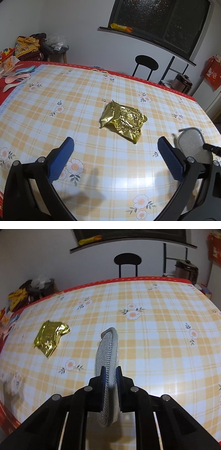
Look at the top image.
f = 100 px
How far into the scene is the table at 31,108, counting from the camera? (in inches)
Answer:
10.6
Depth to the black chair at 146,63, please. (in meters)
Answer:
0.932
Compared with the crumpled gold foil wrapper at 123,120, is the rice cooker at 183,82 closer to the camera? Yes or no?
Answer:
No.
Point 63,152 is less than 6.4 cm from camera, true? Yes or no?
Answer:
No.
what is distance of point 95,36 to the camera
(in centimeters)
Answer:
94.8
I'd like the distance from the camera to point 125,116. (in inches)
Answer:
11.9
